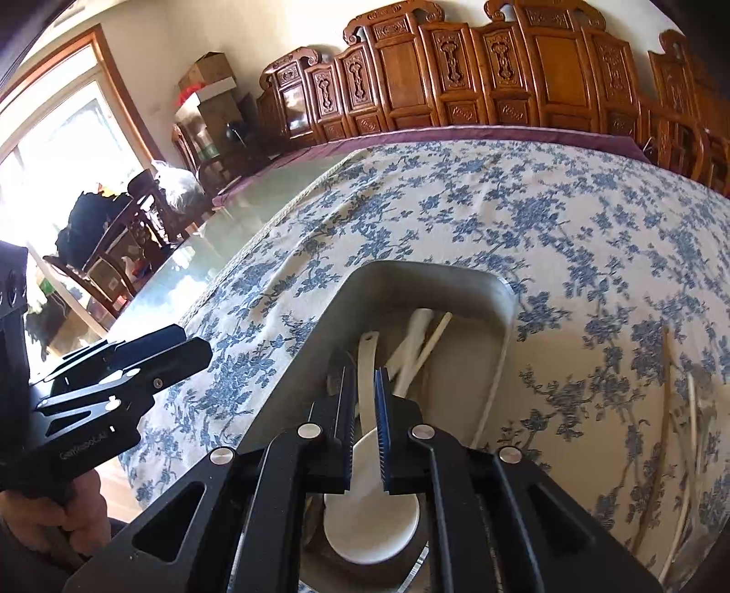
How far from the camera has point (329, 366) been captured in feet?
0.67

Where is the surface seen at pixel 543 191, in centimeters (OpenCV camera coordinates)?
(24.5, -15.8, 30.1)

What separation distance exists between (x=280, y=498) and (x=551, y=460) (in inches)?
6.38

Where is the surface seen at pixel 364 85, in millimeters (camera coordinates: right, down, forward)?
(6, -1097, 1063)

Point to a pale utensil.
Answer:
[693, 410]

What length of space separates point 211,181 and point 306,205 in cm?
135.9

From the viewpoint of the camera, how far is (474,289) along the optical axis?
0.19 meters

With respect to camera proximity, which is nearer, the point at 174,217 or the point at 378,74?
the point at 378,74

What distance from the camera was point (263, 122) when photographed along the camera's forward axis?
60.03 inches

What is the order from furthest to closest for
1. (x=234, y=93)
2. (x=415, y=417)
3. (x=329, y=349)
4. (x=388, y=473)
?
(x=234, y=93) → (x=329, y=349) → (x=415, y=417) → (x=388, y=473)

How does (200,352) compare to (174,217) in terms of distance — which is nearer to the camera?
(200,352)

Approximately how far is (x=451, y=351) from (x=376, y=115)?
1.36 meters

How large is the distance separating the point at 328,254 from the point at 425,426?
0.29 m

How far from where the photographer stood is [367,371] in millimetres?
190

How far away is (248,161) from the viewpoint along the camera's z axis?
1.50 m

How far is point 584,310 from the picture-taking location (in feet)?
0.59

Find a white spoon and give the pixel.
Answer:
[372,511]

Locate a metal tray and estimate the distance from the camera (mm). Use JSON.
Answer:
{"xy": [320, 338], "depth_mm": 193}

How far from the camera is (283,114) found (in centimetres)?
140.9

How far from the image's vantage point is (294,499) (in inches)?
2.15
